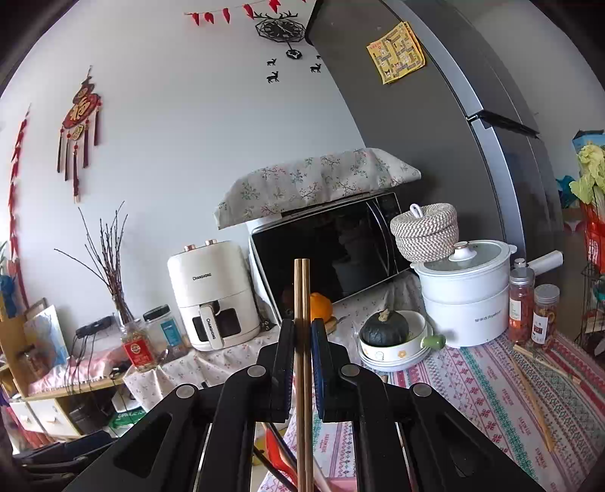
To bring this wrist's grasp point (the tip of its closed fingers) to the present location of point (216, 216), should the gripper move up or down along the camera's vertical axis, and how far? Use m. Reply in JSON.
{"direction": "up", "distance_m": 0.144}

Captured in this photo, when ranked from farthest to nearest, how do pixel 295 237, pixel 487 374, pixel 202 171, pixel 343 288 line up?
pixel 202 171 > pixel 343 288 > pixel 295 237 > pixel 487 374

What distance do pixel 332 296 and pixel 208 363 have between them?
15.59 inches

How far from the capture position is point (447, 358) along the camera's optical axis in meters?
0.388

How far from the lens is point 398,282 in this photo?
28.00 inches

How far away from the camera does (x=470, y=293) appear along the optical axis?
13.66 inches

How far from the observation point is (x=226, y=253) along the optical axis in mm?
617

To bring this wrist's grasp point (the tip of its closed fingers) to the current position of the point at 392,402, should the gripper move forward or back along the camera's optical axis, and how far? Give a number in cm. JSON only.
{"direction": "back", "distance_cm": 6.3}

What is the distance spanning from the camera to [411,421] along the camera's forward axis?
57mm

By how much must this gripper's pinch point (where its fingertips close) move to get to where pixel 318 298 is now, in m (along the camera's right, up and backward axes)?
(0.030, -0.031, -0.360)

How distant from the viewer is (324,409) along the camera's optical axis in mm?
66

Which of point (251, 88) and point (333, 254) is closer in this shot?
point (333, 254)

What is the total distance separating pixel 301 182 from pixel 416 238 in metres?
0.307

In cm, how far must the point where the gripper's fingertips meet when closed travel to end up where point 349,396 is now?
6.1

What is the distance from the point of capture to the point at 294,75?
87.6 centimetres

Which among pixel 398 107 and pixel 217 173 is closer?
pixel 398 107

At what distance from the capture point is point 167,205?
2.547 ft

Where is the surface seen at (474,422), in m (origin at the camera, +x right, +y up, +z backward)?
(0.252, -0.231, -0.216)

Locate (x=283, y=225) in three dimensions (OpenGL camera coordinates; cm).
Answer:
(-5.0, 10.1, -56.7)

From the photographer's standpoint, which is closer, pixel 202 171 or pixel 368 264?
pixel 368 264

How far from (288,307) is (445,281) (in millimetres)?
374

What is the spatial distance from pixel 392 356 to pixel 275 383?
39.9cm

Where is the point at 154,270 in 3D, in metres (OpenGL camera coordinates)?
(-0.579, -0.017, -0.769)

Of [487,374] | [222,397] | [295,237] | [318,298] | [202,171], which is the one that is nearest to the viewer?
[222,397]

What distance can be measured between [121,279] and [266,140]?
2.717 ft

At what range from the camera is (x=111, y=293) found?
0.658 meters

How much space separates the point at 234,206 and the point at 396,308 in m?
0.567
